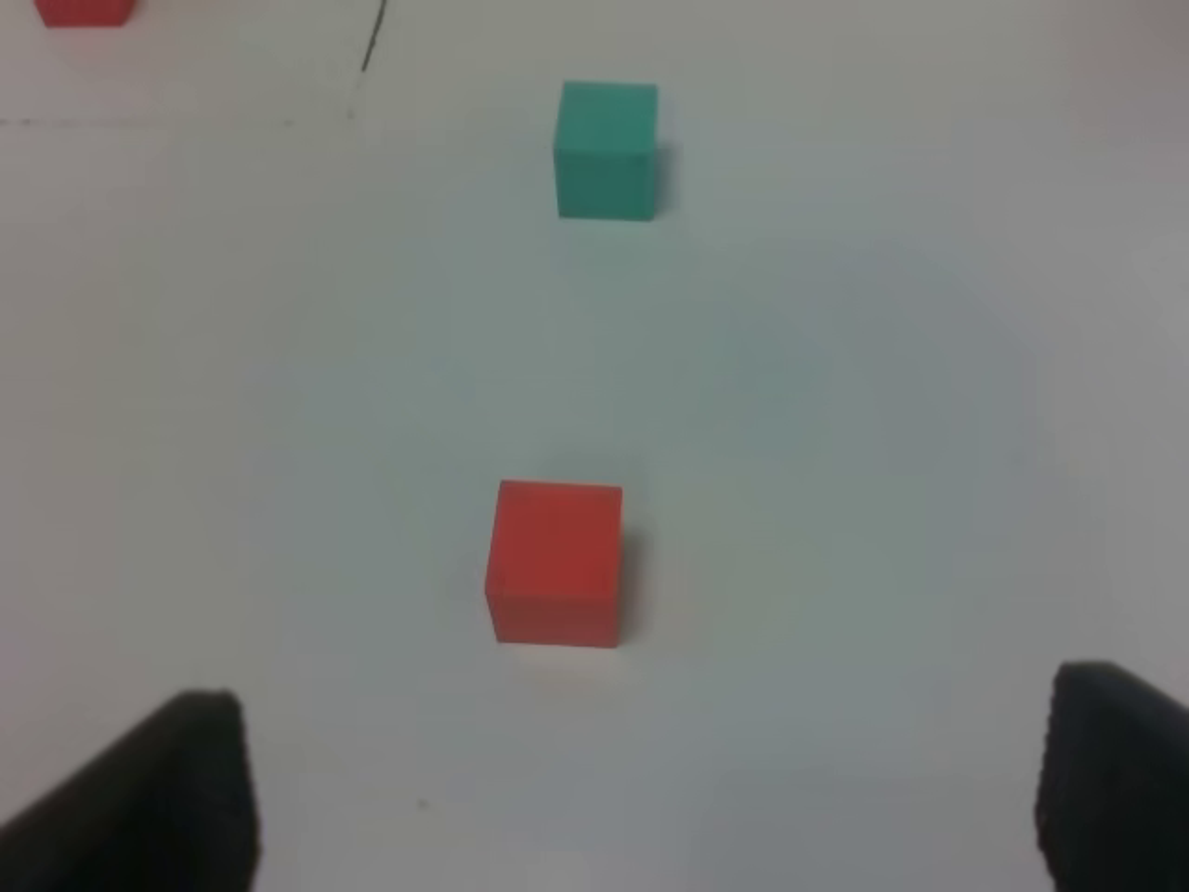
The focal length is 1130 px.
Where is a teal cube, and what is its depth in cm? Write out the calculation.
Location: (608, 151)
Edge pixels: (606, 82), (606, 218)
Size in the image = 218 - 82 = 136 px
True size ≈ 5.5 cm
Depth = focal length × true size / size in the image = 1130 × 5.5 / 136 = 45.7 cm
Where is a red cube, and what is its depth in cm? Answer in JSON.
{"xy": [554, 564], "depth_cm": 35.3}
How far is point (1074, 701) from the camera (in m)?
0.111
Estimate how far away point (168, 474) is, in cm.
42.2
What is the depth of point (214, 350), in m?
0.455
